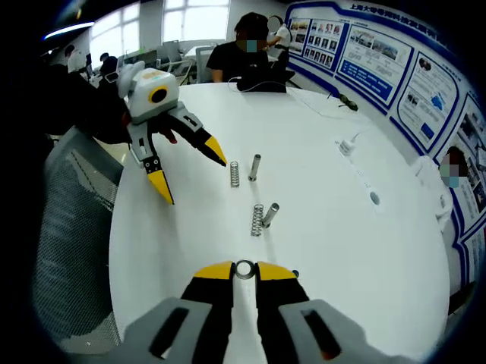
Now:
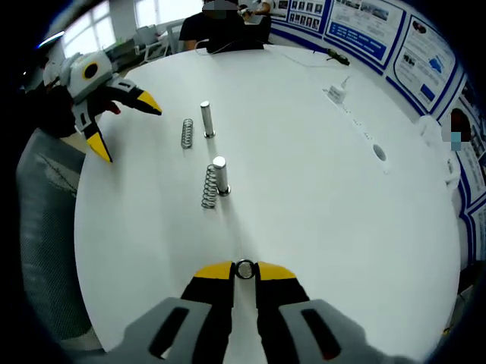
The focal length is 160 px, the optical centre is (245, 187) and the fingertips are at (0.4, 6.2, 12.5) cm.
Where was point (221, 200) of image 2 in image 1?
[264, 231]
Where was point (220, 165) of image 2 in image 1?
[276, 209]
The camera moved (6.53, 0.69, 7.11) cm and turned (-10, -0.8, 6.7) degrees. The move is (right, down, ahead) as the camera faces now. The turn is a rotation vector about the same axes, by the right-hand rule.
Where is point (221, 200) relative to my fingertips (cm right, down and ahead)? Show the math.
Match in image 1: (264, 231)
Lens distortion: small
With the camera's turn undone = (264, 231) rotated by (10, 0.8, -6.7) degrees = (269, 200)
Parallax in x = 269 - 221 = 48 px
Pixels from centre = 269 - 245 = 24 px
Depth = (focal length * move right - pixels from centre * move ahead) / parallax = (160 * 6.53 - 24 * 7.11) / 48 = (1044.8 - 170.64) / 48 = 874.16 / 48 = 18.2 cm
Right of the camera = (x - centre x) * depth / focal length = (221 - 245) * 18.2 / 160 = -2.7 cm
Down from the camera = (y - centre y) * depth / focal length = (200 - 187) * 18.2 / 160 = 1.5 cm
From the fingertips = (right, down, depth) - fingertips = (-2.7, 1.5, 18.2) - (0.4, 6.2, 12.5) = (-3.1, -4.7, 5.7) cm
Between the fingers? no
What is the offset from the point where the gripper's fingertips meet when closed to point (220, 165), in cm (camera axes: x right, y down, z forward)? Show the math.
Match in image 1: (276, 209)
Lens distortion: small
With the camera's turn undone = (276, 209) rotated by (10, 0.8, -6.7) degrees = (279, 177)
Parallax in x = 279 - 220 = 59 px
Pixels from centre = 279 - 245 = 34 px
Depth = (focal length * move right - pixels from centre * move ahead) / parallax = (160 * 6.53 - 34 * 7.11) / 59 = (1044.8 - 241.74) / 59 = 803.06 / 59 = 13.6 cm
Right of the camera = (x - centre x) * depth / focal length = (220 - 245) * 13.6 / 160 = -2.1 cm
Down from the camera = (y - centre y) * depth / focal length = (165 - 187) * 13.6 / 160 = -1.9 cm
From the fingertips = (right, down, depth) - fingertips = (-2.1, -1.9, 13.6) - (0.4, 6.2, 12.5) = (-2.5, -8.1, 1.1) cm
Between the fingers? no
